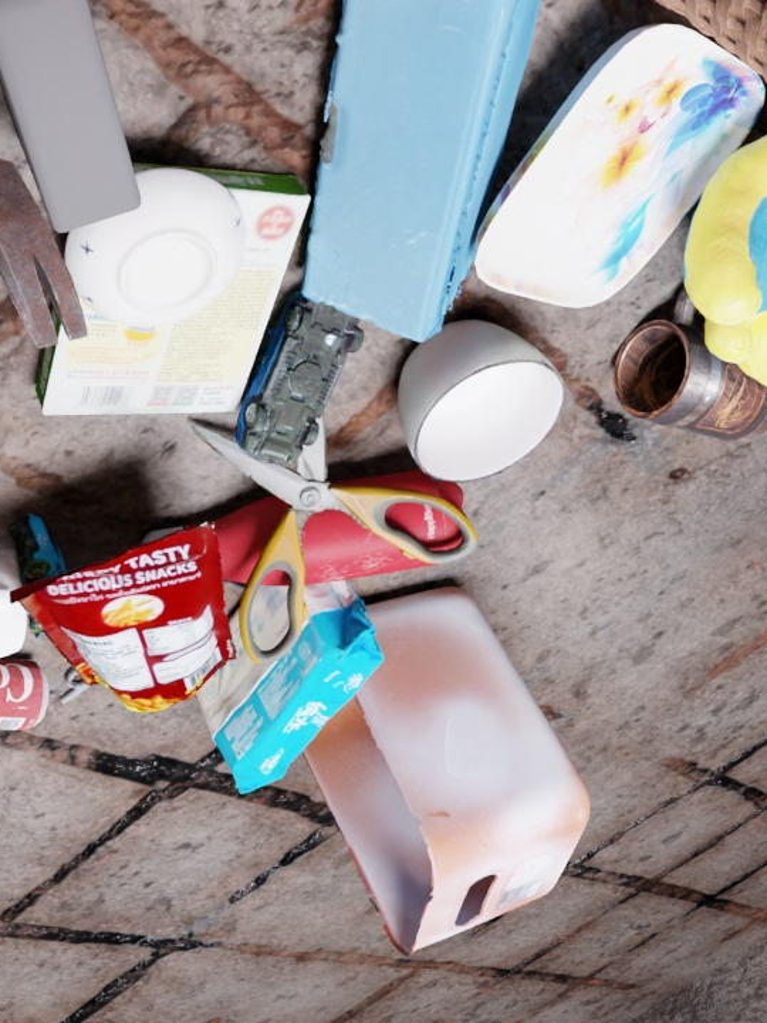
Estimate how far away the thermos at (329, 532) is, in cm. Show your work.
Edges: (219, 553), (464, 514)
Physical span across the view ≈ 18.4 cm
Span in pixels = √((464 − 219)² + (553 − 514)²) = 248 px
Focal length ≈ 1300 px
Distance = focal length × physical span ÷ span in pixels = 1300 × 18.4 ÷ 248 = 96.5 cm
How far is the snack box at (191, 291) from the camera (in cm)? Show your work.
Edges: (43, 412), (296, 178)
Physical span across the view ≈ 20.6 cm
Span in pixels = √((296 − 43)² + (412 − 178)²) = 345 px
Distance = focal length × physical span ÷ span in pixels = 1300 × 20.6 ÷ 345 = 77.6 cm
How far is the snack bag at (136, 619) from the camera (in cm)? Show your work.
Edges: (11, 600), (214, 530)
Physical span across the view ≈ 15.1 cm
Span in pixels = √((214 − 11)² + (600 − 530)²) = 215 px
Distance = focal length × physical span ÷ span in pixels = 1300 × 15.1 ÷ 215 = 91.3 cm
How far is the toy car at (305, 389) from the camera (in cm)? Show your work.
Edges: (329, 305), (256, 457)
Physical span across the view ≈ 11.0 cm
Span in pixels = √((329 − 256)² + (457 − 305)²) = 169 px
Distance = focal length × physical span ÷ span in pixels = 1300 × 11.0 ÷ 169 = 84.6 cm
